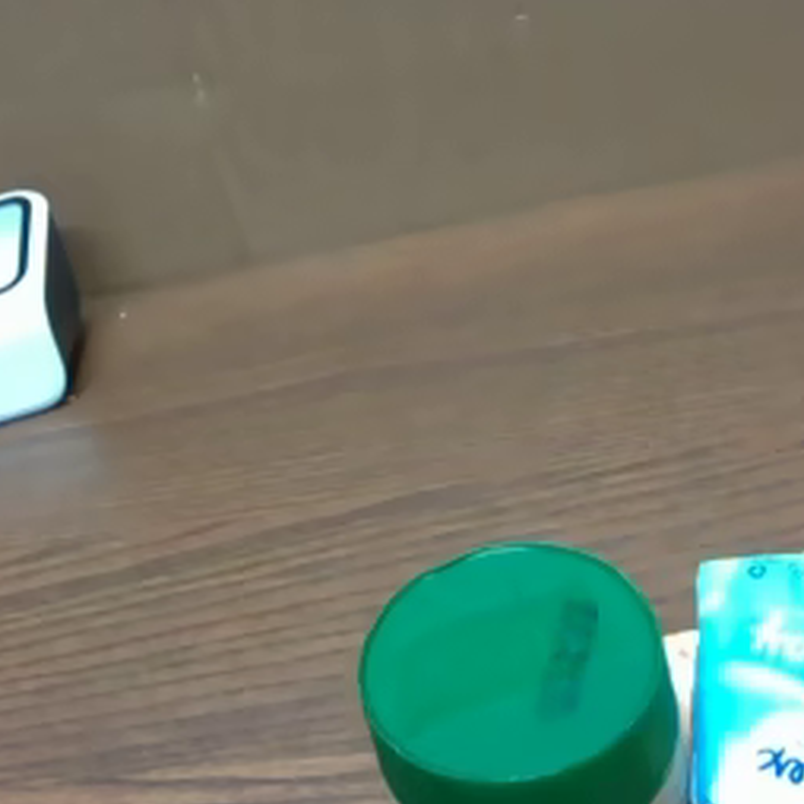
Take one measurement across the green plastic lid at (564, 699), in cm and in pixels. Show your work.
Real span ≈ 6.4 cm
Endpoints: (362, 699), (675, 699)
Apparent span = 675 − 362 = 313 px
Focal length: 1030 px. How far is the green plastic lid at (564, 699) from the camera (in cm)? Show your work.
Depth = focal length × real span / apparent span = 1030 × 6.4 / 313 = 21.1 cm
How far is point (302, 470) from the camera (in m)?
0.45
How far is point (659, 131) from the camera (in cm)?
59.4
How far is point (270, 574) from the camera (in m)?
0.39
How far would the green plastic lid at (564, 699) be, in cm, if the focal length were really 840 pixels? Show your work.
Depth = focal length × real span / apparent span = 840 × 6.4 / 313 = 17.2 cm
